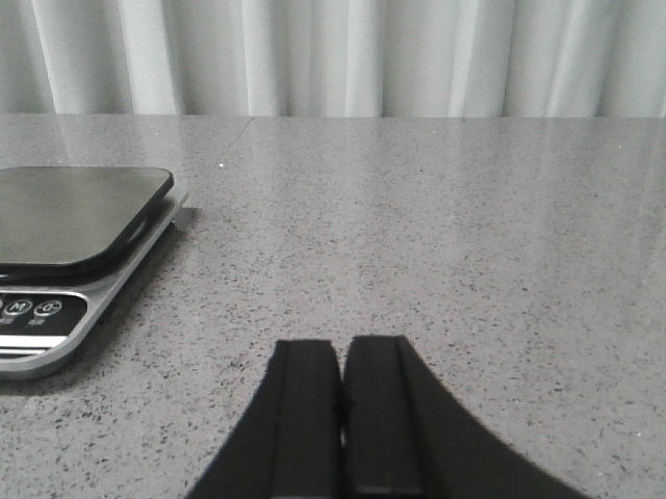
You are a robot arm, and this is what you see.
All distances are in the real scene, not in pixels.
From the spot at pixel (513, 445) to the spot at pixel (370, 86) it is 0.558 m.
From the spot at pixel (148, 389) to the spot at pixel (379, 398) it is 0.176 m.
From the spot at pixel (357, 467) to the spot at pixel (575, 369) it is 0.209 m.
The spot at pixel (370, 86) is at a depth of 0.686 m.
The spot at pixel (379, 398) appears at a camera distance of 0.086 m.
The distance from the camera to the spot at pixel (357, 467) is 0.073 m.
